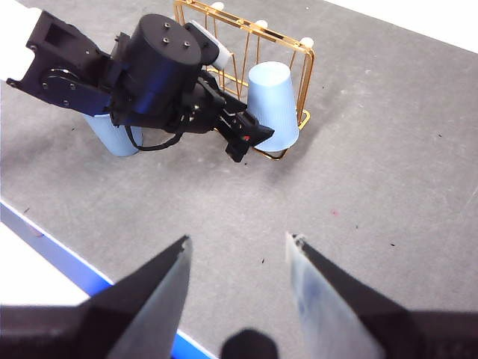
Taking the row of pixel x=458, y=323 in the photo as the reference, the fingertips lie above it.
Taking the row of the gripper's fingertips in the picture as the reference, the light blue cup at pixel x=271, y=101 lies above it.
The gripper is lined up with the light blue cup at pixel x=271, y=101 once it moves 3.5 cm right and 0.6 cm up.
